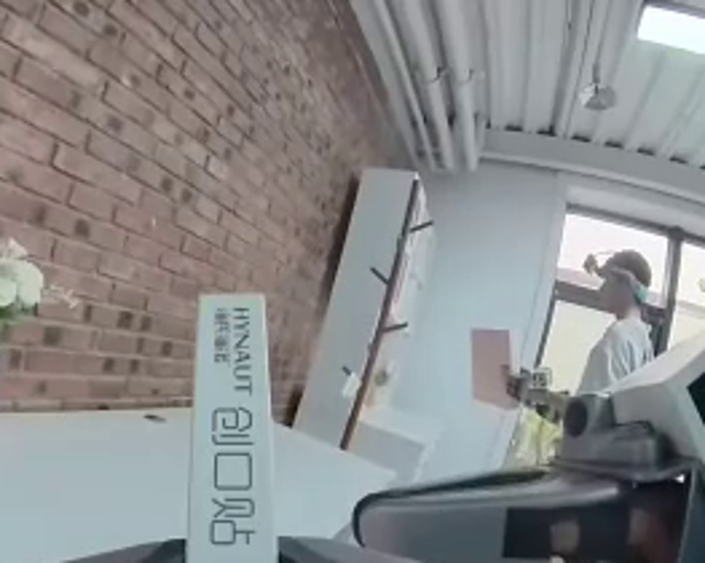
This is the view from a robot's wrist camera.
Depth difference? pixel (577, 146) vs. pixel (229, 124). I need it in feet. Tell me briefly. My estimate is 5.9 ft.
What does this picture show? A gripper holds a slim pale box with printed writing in a room with a brick wall, while a person in a cap stands near a window in the background.
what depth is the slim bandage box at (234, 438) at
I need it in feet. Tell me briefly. I'd estimate 0.3 ft.
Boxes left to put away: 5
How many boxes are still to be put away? 5 boxes
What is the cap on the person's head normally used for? Covering the head and shading the eyes
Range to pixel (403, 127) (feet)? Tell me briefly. Maybe 8.9 ft.
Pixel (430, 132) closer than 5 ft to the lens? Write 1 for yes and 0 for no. 0
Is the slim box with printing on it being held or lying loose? Held in the gripper
